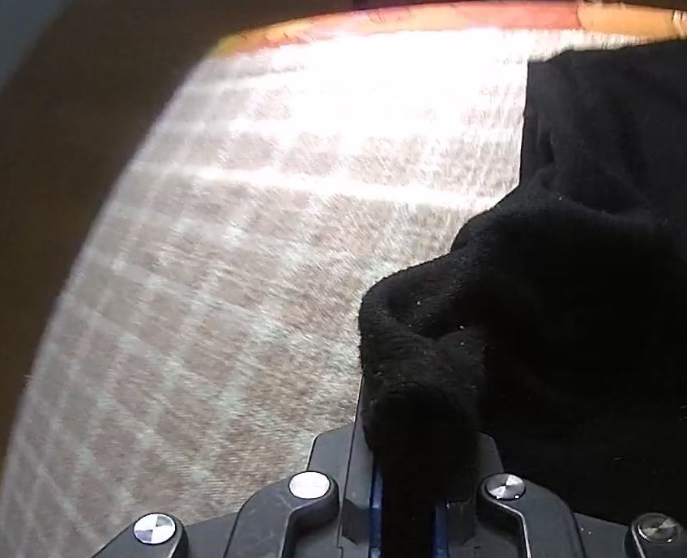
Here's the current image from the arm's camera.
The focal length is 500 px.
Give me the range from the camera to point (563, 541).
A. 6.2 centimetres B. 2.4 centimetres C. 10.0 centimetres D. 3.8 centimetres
A
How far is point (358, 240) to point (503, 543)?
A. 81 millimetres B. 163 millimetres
B
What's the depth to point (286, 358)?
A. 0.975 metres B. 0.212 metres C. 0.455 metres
B
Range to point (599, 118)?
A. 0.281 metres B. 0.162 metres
B
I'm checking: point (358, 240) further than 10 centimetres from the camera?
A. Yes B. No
A
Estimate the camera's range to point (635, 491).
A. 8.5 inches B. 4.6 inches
B
